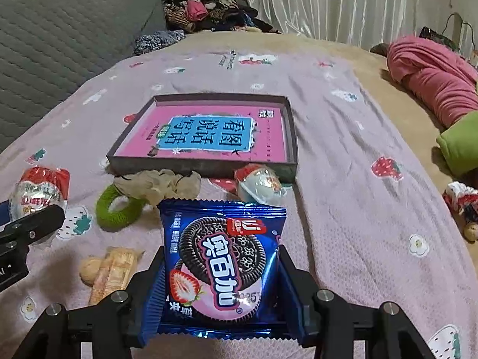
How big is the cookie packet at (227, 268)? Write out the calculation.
Actual size ≈ 5.0 cm
Opposite edges: (165, 269), (278, 268)
Size in pixels = √((278 - 165)² + (269 - 268)²) = 113 px
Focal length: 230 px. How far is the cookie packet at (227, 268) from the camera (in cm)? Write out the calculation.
Depth = focal length · actual size / size in pixels = 230 · 5.0 / 113 = 10.2 cm
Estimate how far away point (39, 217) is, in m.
0.12
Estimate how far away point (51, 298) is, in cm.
19.7
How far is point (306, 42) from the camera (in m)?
1.12
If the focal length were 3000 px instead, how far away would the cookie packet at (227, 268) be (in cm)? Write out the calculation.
Depth = focal length · actual size / size in pixels = 3000 · 5.0 / 113 = 132.7 cm
